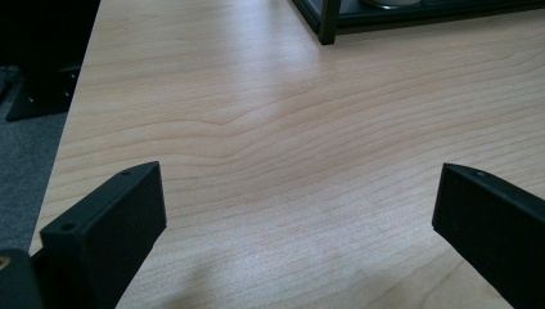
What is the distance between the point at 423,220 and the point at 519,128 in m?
0.094

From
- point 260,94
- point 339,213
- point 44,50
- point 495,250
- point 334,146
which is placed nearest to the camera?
point 495,250

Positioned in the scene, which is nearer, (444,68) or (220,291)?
(220,291)

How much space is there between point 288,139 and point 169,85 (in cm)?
9.3

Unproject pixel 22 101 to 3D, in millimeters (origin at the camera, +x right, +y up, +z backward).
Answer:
(-966, 207, -1069)

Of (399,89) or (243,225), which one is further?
(399,89)

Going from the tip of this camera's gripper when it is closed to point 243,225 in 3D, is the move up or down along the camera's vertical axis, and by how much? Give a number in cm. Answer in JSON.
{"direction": "down", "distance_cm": 2.4}

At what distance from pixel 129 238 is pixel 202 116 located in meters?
0.105

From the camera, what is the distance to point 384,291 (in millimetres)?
105

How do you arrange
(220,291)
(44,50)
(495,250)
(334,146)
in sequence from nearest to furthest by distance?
(495,250), (220,291), (334,146), (44,50)

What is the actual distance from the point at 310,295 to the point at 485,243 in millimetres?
62

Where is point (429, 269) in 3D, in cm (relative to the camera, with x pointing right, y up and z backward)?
(6.2, -4.5, -11.0)

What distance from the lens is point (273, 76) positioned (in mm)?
192

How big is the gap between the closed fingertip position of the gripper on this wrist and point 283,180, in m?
0.025

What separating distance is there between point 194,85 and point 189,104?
0.020m

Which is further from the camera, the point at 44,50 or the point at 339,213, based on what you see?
the point at 44,50

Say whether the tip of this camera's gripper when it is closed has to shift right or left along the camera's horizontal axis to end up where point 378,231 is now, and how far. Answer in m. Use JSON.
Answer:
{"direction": "right", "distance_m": 0.036}

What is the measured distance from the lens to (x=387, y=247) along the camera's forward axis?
0.115m

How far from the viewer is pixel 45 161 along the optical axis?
35.56 inches

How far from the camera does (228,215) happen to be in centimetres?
12.6

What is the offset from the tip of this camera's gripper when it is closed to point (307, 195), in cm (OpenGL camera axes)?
(0.7, -1.2, -1.8)

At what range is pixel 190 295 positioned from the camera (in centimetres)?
10.5

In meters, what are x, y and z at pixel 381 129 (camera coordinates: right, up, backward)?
(0.062, 0.014, -0.159)

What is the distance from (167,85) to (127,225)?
13.6 cm

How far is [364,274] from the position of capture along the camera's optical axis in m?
0.109

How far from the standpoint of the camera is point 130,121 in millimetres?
165

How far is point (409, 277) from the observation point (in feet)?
0.354
